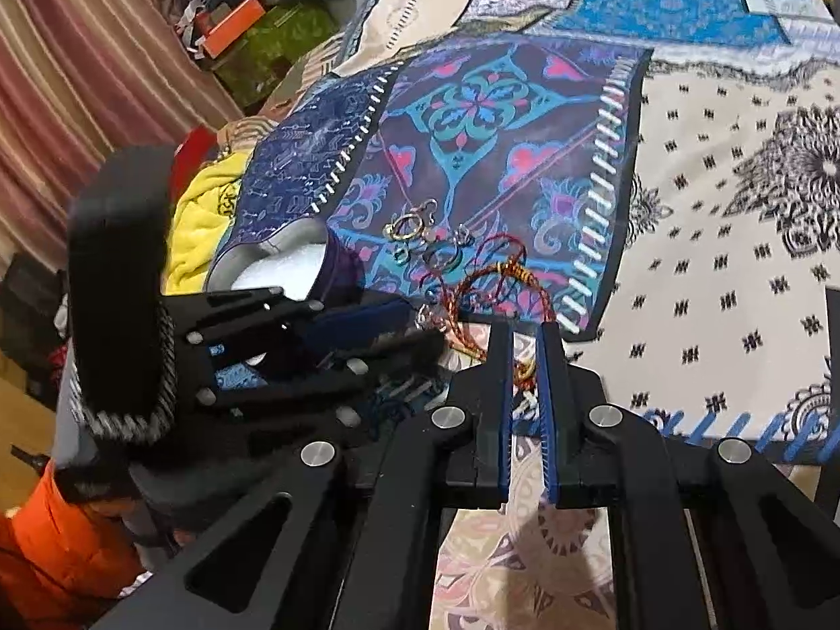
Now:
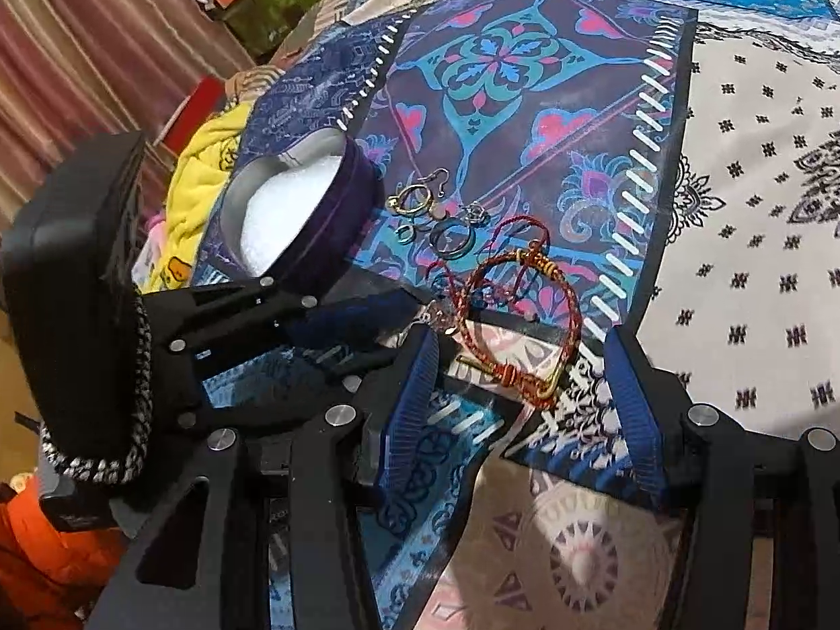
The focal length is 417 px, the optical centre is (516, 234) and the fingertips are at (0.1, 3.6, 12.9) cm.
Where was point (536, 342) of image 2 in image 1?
[516, 335]
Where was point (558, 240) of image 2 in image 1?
[533, 253]
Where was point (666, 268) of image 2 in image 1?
[624, 268]
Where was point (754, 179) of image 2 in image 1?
[698, 187]
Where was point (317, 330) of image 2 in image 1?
[322, 331]
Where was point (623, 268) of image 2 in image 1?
[588, 271]
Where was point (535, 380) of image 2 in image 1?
[516, 363]
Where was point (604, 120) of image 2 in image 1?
[567, 150]
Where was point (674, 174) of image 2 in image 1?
[628, 191]
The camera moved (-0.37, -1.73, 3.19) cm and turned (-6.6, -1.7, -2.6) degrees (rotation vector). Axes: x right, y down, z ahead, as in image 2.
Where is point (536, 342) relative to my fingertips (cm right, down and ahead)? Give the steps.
In image 1: (516, 335)
Lens distortion: small
Corrected for the turn = (516, 335) rotated by (6.6, 1.7, 2.6) degrees = (525, 286)
Shift in y = 286 - 342 = -56 px
Pixels from centre = 286 - 234 = 52 px
Depth = (focal length * move down - pixels from centre * move ahead) / shift = (417 * (-1.73) - 52 * 3.19) / (-56) = (-721.41 - 165.88) / (-56) = -887.29 / (-56) = 15.8 cm
Right of the camera = (x - centre x) * depth / focal length = (536 - 516) * 15.8 / 417 = 0.8 cm
Down from the camera = (y - centre y) * depth / focal length = (342 - 234) * 15.8 / 417 = 4.1 cm
From the fingertips = (right, down, depth) - fingertips = (0.8, 4.1, 15.8) - (0.1, 3.6, 12.9) = (0.7, 0.5, 2.9) cm
Is that point where the fingertips would close? no
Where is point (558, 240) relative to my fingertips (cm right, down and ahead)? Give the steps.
In image 1: (533, 253)
Lens distortion: small
Corrected for the turn = (533, 253) rotated by (6.6, 1.7, 2.6) degrees = (546, 206)
Shift in y = 206 - 240 = -34 px
Pixels from centre = 206 - 234 = -28 px
Depth = (focal length * move down - pixels from centre * move ahead) / shift = (417 * (-1.73) - (-28) * 3.19) / (-34) = (-721.41 - (-89.32)) / (-34) = -632.09 / (-34) = 18.6 cm
Right of the camera = (x - centre x) * depth / focal length = (558 - 516) * 18.6 / 417 = 1.9 cm
Down from the camera = (y - centre y) * depth / focal length = (240 - 234) * 18.6 / 417 = 0.3 cm
From the fingertips = (right, down, depth) - fingertips = (1.9, 0.3, 18.6) - (0.1, 3.6, 12.9) = (1.8, -3.3, 5.7) cm
Is that point where the fingertips would close? no
